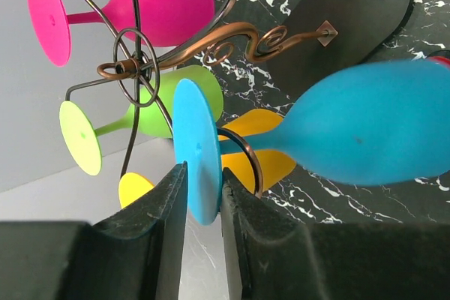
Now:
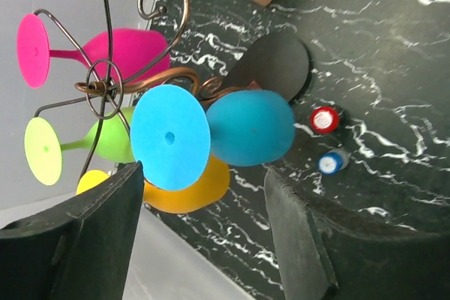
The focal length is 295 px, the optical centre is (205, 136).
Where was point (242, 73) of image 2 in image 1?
[311, 11]
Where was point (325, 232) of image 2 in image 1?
on the gripper
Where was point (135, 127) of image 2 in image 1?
[177, 135]
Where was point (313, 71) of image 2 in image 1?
[416, 1]
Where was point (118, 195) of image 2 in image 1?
on the gripper
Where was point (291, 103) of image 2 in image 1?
[379, 48]
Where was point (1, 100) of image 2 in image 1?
[43, 65]
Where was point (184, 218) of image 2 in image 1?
hidden
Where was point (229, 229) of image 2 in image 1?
[291, 192]
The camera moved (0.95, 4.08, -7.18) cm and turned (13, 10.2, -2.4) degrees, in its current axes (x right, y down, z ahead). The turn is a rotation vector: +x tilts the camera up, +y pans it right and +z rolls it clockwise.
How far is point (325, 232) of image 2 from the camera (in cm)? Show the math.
Match in image 1: it moves with the camera, so can't triangulate
Depth by eye: about 7.3 cm
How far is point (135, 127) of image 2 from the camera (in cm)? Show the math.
Match in image 1: (177, 135)
Lens distortion: small
Corrected for the turn = (177, 135) rotated by (-13, -10.2, 2.4) degrees = (119, 202)
Parallax in y = 202 - 127 = 75 px
Pixels from centre = 202 - 136 = 66 px
Depth = (focal length * move down - pixels from centre * move ahead) / parallax = (295 * 4.08 - 66 * (-7.18)) / 75 = (1203.6 - (-473.88)) / 75 = 1677.48 / 75 = 22.4 cm
